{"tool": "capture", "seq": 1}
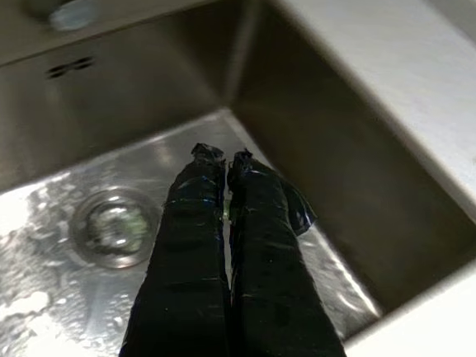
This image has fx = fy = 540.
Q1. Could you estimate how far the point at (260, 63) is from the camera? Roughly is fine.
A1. 0.66 m.

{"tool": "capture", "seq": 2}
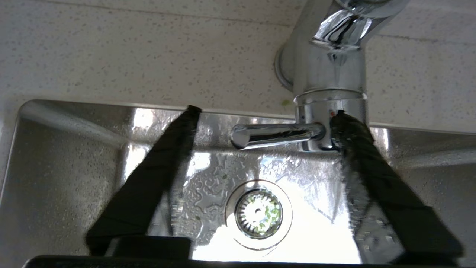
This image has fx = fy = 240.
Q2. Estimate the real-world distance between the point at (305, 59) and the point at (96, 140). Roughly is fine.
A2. 0.29 m.

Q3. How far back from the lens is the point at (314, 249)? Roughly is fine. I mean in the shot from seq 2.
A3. 0.39 m.

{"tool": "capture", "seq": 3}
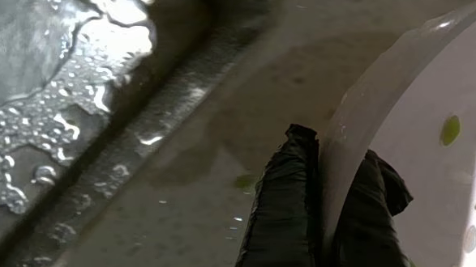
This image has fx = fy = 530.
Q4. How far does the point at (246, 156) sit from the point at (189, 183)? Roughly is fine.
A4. 0.02 m.

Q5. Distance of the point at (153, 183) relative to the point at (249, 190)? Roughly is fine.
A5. 0.03 m.

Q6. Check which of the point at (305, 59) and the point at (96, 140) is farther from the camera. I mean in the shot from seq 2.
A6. The point at (96, 140).

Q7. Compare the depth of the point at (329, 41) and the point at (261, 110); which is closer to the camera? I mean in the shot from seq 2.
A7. The point at (329, 41).

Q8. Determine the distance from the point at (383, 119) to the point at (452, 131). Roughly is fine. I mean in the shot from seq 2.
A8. 0.07 m.

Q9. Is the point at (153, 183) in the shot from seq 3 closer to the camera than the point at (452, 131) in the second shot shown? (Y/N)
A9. Y.

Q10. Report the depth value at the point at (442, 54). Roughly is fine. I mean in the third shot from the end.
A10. 0.63 m.

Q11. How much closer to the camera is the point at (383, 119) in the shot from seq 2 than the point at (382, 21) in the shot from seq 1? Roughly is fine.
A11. 0.44 m.

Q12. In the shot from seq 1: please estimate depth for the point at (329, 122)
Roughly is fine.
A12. 0.61 m.

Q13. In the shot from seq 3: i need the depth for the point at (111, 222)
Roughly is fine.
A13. 0.19 m.

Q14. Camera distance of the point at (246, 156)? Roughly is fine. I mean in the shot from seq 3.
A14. 0.19 m.

